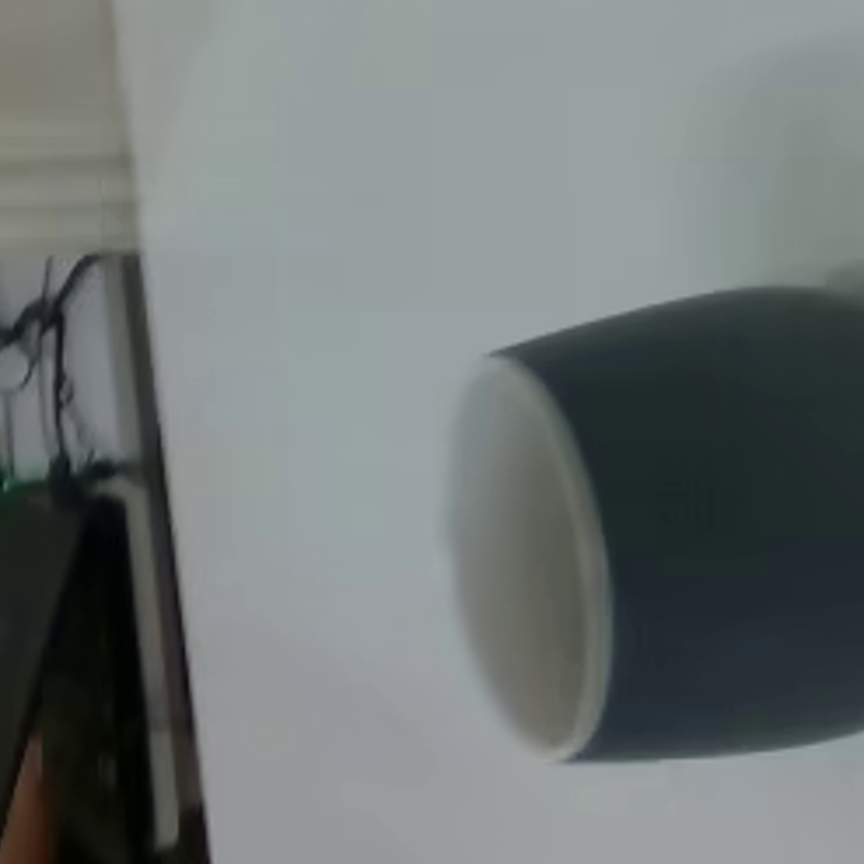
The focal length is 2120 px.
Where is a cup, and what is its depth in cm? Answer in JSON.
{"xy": [722, 508], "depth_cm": 38.4}
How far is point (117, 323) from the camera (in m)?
1.398
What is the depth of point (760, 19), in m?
0.475
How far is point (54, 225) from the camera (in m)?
1.012
